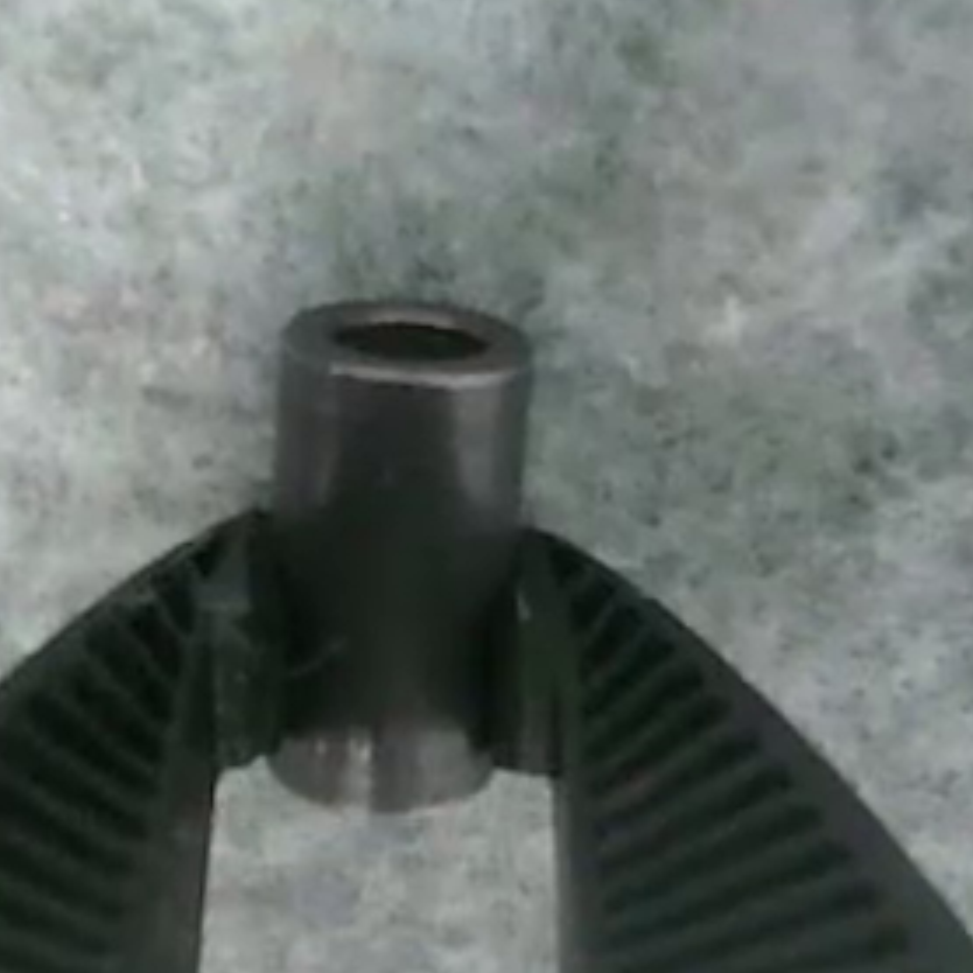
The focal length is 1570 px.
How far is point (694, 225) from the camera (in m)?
0.125
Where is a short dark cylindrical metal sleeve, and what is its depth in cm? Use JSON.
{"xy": [404, 397], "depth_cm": 11.0}
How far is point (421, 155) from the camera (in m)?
0.124
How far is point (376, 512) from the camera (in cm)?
11.2
